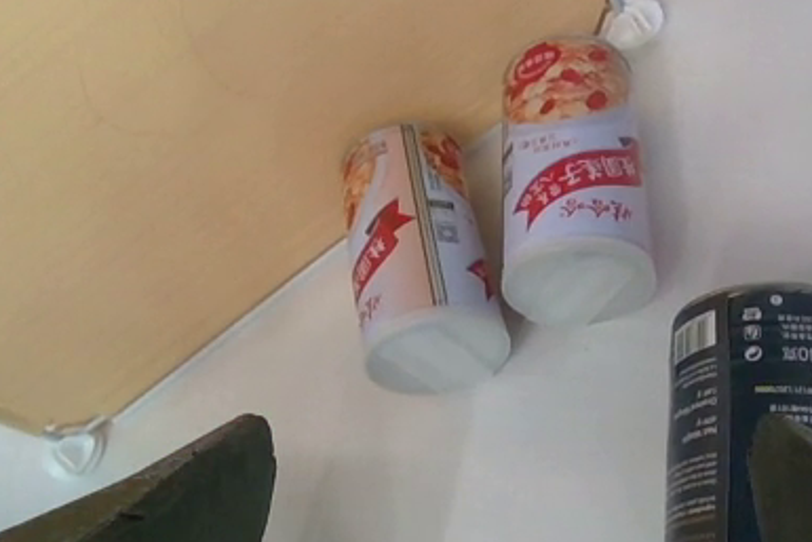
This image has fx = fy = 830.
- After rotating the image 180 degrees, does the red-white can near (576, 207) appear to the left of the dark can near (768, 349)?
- no
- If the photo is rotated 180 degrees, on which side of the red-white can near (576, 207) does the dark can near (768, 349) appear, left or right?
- left
